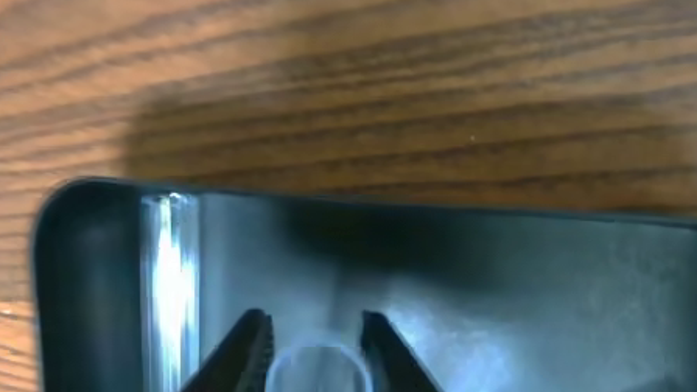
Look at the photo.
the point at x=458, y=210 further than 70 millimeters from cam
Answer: yep
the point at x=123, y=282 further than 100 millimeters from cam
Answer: yep
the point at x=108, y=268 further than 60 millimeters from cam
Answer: yep
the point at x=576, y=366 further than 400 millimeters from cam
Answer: nope
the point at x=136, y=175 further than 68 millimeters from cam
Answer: yep
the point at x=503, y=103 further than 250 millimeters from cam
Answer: nope
